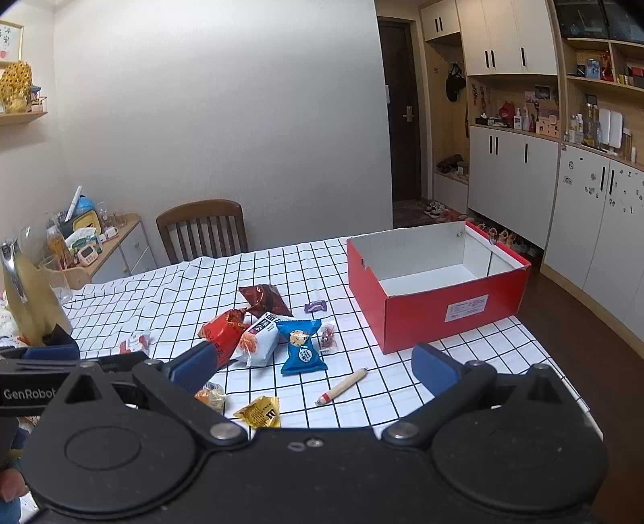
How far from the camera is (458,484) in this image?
0.121ft

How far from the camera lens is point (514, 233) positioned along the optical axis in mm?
2009

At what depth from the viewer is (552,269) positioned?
161.5 cm

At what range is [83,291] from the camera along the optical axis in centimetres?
67.1

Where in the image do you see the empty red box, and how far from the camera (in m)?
[435,310], 0.396 m

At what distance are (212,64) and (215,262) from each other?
0.908 m

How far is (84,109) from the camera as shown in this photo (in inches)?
35.88

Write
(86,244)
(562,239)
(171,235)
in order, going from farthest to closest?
1. (562,239)
2. (171,235)
3. (86,244)

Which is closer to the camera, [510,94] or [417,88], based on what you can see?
[510,94]

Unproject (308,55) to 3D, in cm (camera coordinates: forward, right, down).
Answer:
(109.4, -5.4, -90.6)

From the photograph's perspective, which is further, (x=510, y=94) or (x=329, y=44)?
(x=510, y=94)

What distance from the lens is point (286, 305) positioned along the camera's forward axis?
1.733ft

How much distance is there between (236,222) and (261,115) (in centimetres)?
47.8

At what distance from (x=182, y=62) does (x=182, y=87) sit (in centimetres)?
12.1

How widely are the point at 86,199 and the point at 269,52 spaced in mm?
1042

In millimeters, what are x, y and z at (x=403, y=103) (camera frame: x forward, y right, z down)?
(2691, 837, -1630)

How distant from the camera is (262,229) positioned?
1.398 meters

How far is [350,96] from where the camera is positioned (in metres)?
1.218
